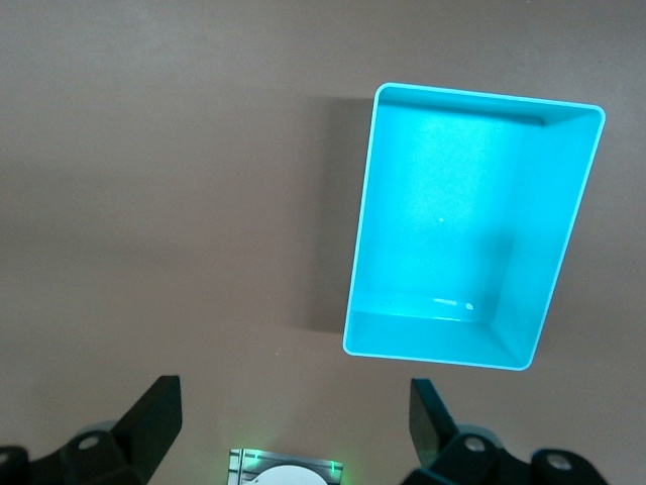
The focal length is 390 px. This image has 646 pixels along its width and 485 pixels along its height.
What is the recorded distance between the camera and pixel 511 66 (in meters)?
0.482

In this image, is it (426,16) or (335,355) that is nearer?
(426,16)

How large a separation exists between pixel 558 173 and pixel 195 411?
0.638 metres

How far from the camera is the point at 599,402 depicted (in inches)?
24.65

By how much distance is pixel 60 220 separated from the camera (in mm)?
552

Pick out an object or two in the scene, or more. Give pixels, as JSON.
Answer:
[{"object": "bin", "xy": [355, 303]}]

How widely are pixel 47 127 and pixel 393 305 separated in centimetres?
53.4

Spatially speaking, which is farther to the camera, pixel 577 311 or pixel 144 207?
pixel 577 311

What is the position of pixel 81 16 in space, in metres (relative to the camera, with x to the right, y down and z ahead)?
(-0.299, -0.278, 0.474)

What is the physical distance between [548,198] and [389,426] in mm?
435

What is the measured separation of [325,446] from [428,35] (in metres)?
0.641

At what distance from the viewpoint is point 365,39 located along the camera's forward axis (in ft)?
1.562

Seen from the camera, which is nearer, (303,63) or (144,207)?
(303,63)

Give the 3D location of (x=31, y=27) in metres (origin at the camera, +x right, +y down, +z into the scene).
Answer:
(-0.362, -0.267, 0.479)

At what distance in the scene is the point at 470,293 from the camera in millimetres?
571

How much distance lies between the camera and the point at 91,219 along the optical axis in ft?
1.809

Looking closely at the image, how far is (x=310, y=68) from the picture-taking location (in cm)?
48.7

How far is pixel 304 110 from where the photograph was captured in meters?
0.503
